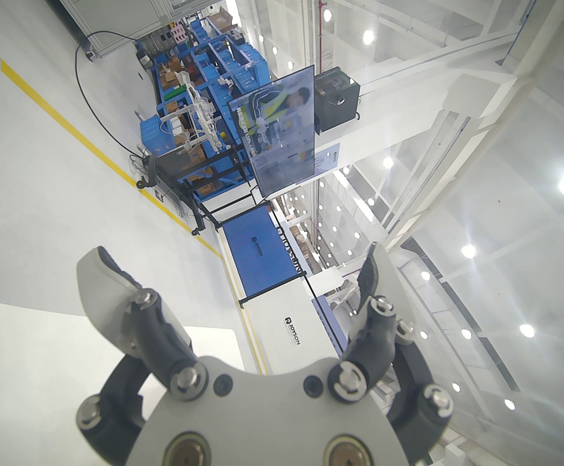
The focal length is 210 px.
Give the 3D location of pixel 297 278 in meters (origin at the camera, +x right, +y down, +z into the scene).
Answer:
(0.431, 0.646, 3.277)

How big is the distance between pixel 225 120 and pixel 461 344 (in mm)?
6594

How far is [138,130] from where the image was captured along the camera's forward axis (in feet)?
7.89

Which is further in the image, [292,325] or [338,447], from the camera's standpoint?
[292,325]

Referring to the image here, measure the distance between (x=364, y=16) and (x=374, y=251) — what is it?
209.83 inches

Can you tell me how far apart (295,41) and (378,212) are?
4.62 m

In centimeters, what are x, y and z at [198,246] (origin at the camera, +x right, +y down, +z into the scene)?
(-90.7, 12.2, 268.3)

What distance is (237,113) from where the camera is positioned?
191.1 centimetres

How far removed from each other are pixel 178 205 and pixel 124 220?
1.16 metres

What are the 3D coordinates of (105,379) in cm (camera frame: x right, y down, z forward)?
(-22.8, 19.8, 27.6)

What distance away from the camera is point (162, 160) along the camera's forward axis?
83.15 inches

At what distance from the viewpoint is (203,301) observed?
85.23 inches

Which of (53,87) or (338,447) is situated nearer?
(338,447)

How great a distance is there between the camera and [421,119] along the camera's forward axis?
324.6cm

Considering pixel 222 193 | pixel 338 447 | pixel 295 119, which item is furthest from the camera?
pixel 222 193

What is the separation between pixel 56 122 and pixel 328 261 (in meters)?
6.61

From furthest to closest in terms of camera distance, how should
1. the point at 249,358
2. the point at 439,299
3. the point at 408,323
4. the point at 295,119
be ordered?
the point at 439,299 → the point at 249,358 → the point at 295,119 → the point at 408,323

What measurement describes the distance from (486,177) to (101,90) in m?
5.46

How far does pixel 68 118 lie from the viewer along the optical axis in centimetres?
131.6

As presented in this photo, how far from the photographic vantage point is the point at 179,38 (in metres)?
3.63

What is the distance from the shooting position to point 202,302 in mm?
2136

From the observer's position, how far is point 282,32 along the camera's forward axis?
4.75m

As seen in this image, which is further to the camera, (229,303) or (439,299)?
(439,299)
